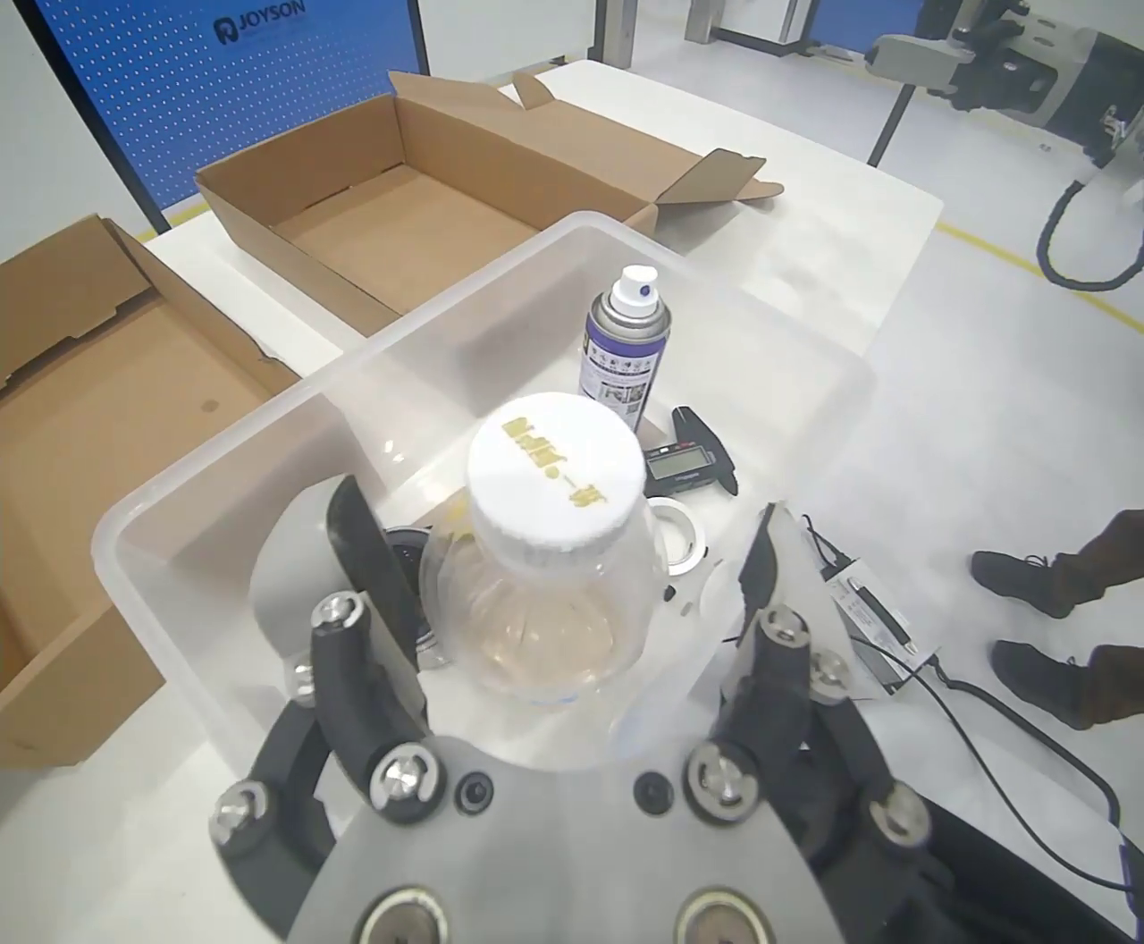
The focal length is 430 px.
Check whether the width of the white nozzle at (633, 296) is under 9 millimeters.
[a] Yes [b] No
[b]
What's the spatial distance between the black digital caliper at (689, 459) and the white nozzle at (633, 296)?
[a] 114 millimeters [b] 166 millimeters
[a]
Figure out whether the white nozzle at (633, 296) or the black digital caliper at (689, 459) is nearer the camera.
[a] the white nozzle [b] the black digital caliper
[a]
